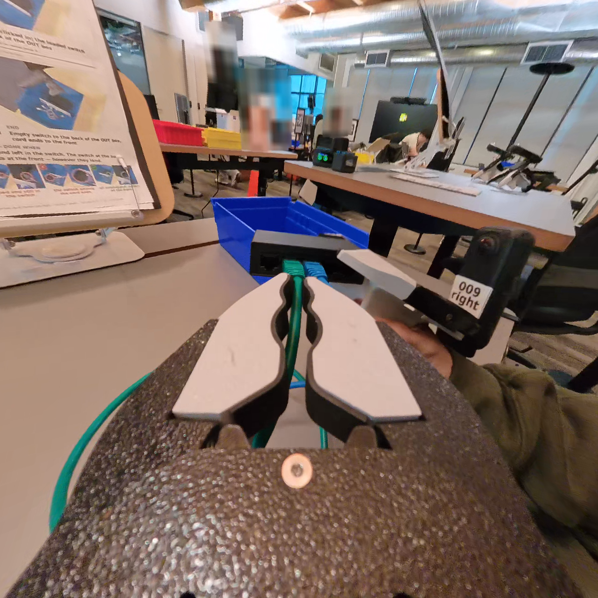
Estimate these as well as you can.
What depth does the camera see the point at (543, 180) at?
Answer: 203.9 centimetres
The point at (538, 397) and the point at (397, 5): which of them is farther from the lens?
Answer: the point at (397, 5)
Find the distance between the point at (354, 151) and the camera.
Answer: 339.2 centimetres
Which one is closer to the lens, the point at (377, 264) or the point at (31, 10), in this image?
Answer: the point at (377, 264)
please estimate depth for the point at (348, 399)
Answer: 6.6 centimetres
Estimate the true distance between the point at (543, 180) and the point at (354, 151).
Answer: 210.6 centimetres
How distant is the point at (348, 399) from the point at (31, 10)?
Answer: 61.8 centimetres
